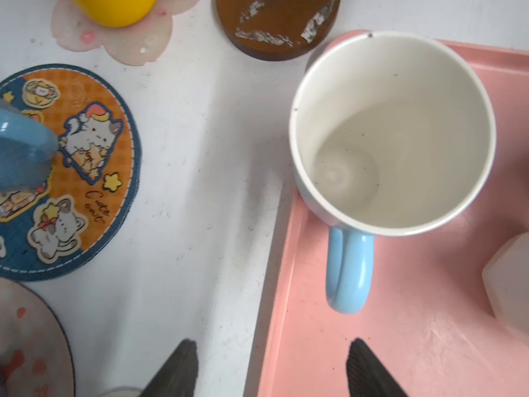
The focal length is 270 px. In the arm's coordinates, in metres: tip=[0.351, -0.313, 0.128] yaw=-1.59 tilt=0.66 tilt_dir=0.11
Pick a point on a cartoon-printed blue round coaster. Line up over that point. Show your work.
Cartoon-printed blue round coaster: at (31, 233)
Where the gripper would land: (285, 298)
Gap right in the image ≈ -0.214 m
Gap up in the image ≈ 0.046 m
Image right, in the arm's axes = (cos(yaw), sin(yaw)) = (cos(-1.59), sin(-1.59)) = (-0.019, -1.000)
Image up, in the arm's axes = (-sin(yaw), cos(yaw)) = (1.000, -0.019)
Move = gap right · image right + gap up · image up = -0.214 · (-0.019, -1.000) + 0.046 · (1.000, -0.019) = (0.050, 0.213) m
Goal = tip + move = (0.351, -0.313) + (0.050, 0.213) = (0.401, -0.100) m
Length of the move = √(0.050² + 0.213²) = 0.219 m
Lined up before moving (within 0.02 m)? 0.219 ≥ 0.02, so no
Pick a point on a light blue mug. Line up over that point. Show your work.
Light blue mug: at (383, 99)
Where the gripper would land: (285, 298)
Gap right in the image ≈ 0.060 m
Gap up in the image ≈ 0.110 m
Image right, in the arm's axes = (cos(yaw), sin(yaw)) = (cos(-1.59), sin(-1.59)) = (-0.019, -1.000)
Image up, in the arm's axes = (-sin(yaw), cos(yaw)) = (1.000, -0.019)
Move = gap right · image right + gap up · image up = 0.060 · (-0.019, -1.000) + 0.110 · (1.000, -0.019) = (0.109, -0.062) m
Goal = tip + move = (0.351, -0.313) + (0.109, -0.062) = (0.460, -0.375) m
Length of the move = √(0.109² + (-0.062)²) = 0.125 m
Lined up before moving (within 0.02 m)? 0.125 ≥ 0.02, so no
